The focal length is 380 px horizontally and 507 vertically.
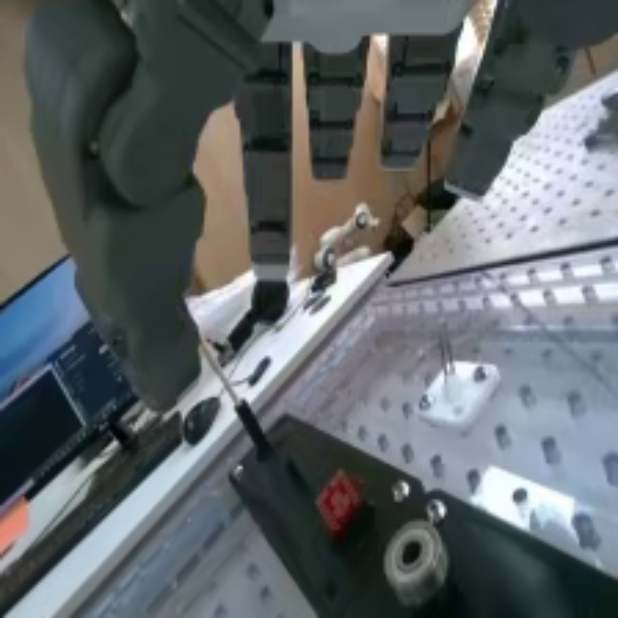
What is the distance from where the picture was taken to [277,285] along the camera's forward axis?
1.042 m

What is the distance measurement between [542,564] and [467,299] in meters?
0.209

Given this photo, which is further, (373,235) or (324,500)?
(373,235)

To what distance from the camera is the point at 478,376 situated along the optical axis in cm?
22.5

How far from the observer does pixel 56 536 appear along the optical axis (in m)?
0.783

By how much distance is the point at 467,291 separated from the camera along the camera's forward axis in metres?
0.330

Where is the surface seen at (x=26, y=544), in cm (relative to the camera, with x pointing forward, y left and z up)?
(94.6, 72.3, -45.0)

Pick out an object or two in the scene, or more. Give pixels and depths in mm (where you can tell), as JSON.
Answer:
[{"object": "thin upright rod", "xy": [219, 371]}, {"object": "black plate", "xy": [475, 553], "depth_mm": 147}, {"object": "small white plate", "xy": [459, 393], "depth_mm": 225}]

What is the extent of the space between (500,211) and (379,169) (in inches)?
119.18

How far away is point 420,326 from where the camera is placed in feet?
1.109

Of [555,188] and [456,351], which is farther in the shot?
[555,188]

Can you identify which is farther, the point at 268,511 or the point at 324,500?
the point at 268,511

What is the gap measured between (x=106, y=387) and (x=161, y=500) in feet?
1.362

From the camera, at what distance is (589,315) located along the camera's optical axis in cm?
21.5

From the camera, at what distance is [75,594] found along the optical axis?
1.838ft

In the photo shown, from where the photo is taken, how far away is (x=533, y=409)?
192 millimetres

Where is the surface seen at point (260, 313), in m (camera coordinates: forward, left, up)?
(1.029, 0.142, -0.010)

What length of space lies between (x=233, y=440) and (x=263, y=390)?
0.085 m
